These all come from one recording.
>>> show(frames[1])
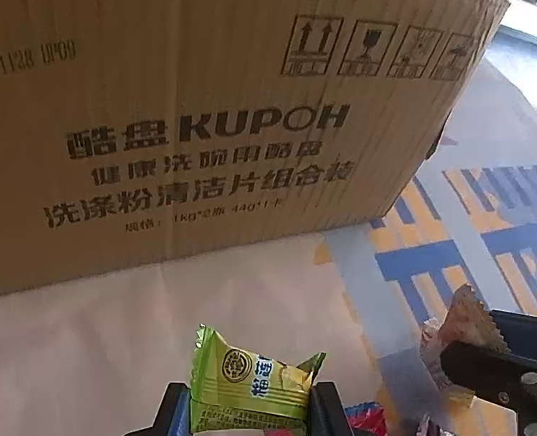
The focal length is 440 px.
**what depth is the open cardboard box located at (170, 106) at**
5.3 in

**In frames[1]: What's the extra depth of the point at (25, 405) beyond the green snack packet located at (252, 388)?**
1.8 in

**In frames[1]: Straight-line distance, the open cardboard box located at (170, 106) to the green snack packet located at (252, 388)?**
3.5 in

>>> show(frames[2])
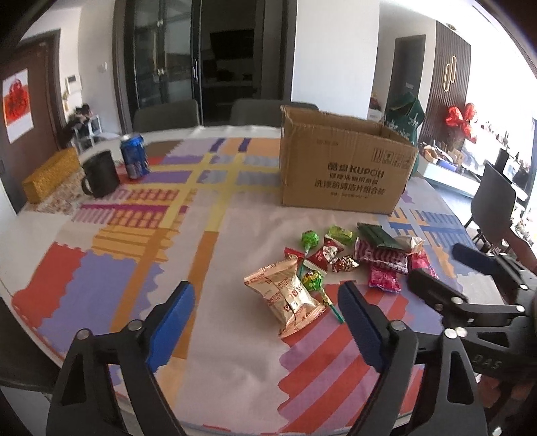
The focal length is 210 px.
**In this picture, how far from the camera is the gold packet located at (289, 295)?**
7.9 in

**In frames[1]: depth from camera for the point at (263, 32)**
4.8 in

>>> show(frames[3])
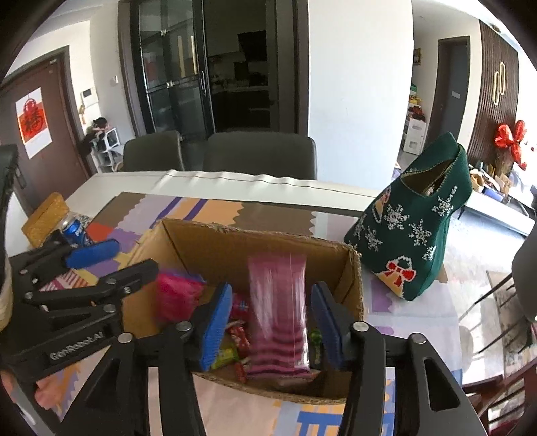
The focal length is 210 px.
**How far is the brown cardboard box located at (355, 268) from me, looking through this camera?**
7.0 in

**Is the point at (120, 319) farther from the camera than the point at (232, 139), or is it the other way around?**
The point at (232, 139)

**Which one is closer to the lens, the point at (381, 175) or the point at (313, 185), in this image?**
The point at (313, 185)

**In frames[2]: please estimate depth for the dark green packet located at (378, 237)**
10.9 in

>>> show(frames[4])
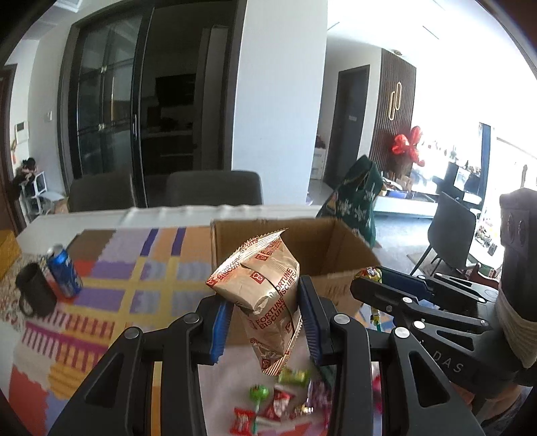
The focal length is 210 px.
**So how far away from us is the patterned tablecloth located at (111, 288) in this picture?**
13.3 in

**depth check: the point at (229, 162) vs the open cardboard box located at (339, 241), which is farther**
The point at (229, 162)

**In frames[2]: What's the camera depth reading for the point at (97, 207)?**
13.8 in

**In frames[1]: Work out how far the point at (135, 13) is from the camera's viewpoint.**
4.1 in

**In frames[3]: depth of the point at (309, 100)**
39.9 in

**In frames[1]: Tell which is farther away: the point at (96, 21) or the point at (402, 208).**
The point at (402, 208)

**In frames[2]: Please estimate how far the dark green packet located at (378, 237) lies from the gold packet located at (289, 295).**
6.8 in

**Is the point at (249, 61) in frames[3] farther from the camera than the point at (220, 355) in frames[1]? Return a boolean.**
True

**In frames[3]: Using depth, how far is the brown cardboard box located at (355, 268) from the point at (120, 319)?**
7.3 in

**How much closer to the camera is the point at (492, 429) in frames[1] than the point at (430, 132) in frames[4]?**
74.2 in

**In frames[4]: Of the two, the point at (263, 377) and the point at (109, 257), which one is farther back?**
The point at (109, 257)

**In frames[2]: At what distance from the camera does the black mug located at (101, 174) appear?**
13.8 in

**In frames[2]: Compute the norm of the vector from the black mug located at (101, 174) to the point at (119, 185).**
2.7 in

